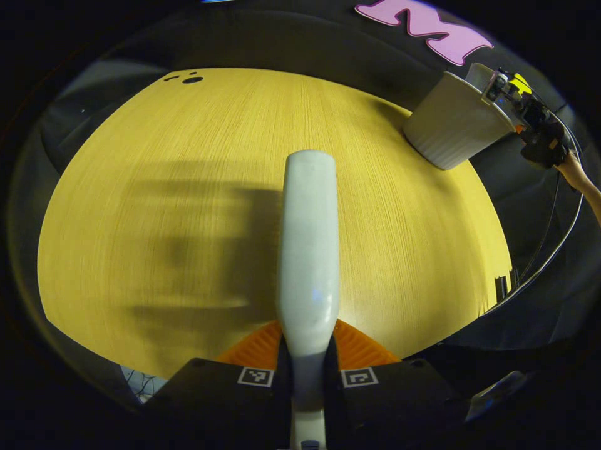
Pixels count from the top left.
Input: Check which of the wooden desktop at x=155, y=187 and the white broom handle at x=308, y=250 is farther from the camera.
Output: The wooden desktop.
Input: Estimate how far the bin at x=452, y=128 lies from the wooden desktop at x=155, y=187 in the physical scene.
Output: 0.528 metres.
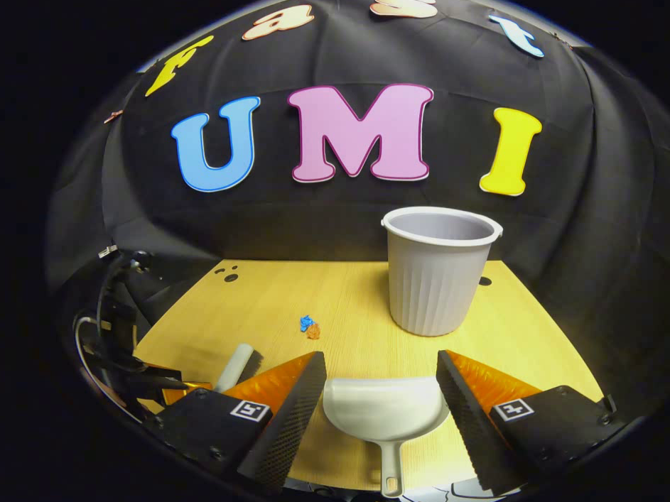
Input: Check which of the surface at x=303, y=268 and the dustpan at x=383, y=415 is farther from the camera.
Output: The surface at x=303, y=268.
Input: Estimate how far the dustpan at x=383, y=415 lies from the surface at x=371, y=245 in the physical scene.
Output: 0.528 metres.
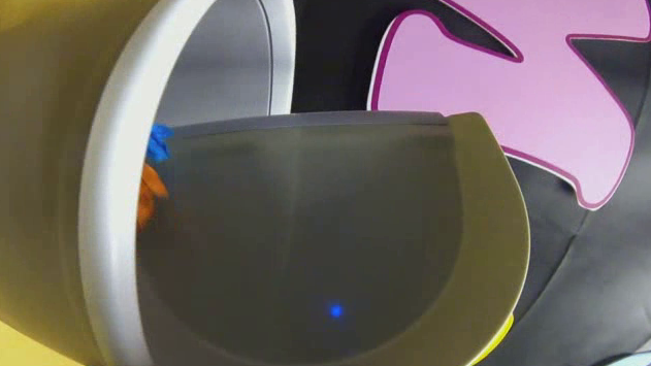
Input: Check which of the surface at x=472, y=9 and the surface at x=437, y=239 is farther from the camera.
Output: The surface at x=472, y=9.
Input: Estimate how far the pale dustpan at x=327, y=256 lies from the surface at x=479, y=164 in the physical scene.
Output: 0.089 metres.
